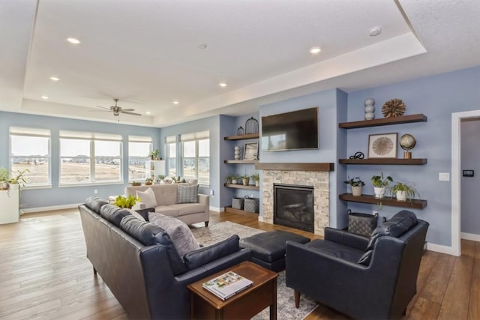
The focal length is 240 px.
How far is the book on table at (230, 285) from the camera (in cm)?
157.3
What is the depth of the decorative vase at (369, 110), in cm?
421.1
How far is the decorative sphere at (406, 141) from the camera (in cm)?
384.8
